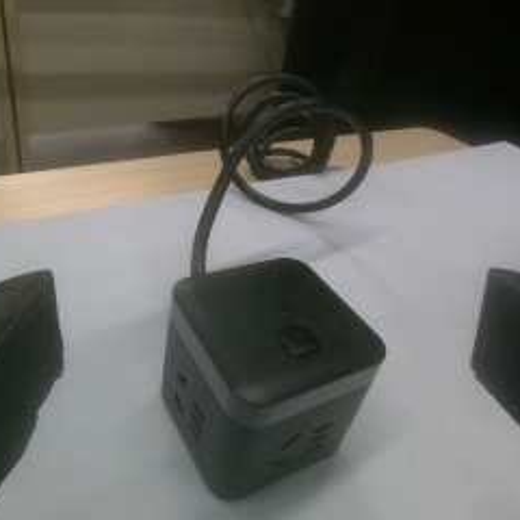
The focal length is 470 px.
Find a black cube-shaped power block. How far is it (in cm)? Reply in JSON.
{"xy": [274, 360], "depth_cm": 14.6}
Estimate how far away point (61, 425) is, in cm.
18.0
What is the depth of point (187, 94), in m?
1.528
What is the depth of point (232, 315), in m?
0.159
